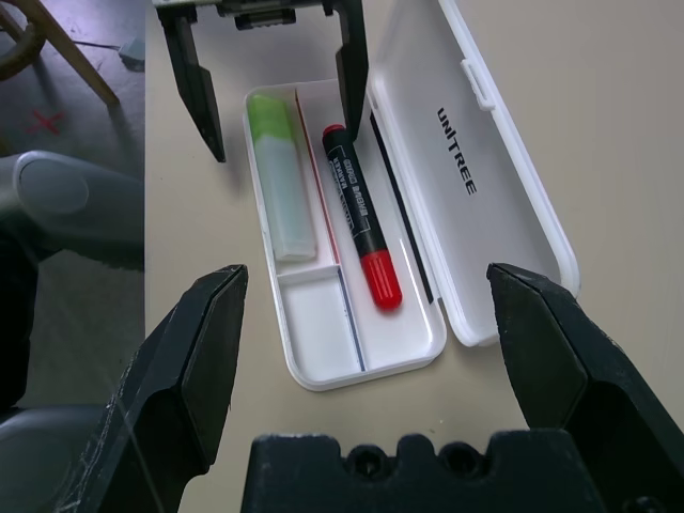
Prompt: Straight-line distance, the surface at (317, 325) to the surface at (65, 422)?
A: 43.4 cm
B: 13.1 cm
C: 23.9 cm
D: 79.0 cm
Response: C

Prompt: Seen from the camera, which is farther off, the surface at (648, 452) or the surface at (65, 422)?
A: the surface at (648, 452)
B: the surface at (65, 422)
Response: B

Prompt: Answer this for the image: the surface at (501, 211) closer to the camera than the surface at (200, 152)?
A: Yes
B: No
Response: A

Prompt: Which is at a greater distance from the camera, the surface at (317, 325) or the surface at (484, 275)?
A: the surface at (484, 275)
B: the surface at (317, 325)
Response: B

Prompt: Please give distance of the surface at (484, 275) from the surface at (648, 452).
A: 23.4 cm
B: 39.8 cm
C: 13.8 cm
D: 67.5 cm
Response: C

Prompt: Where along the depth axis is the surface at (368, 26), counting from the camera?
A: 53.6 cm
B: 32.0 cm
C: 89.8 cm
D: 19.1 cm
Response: B

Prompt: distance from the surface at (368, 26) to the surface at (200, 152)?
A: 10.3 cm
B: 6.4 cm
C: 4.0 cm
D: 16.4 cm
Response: D

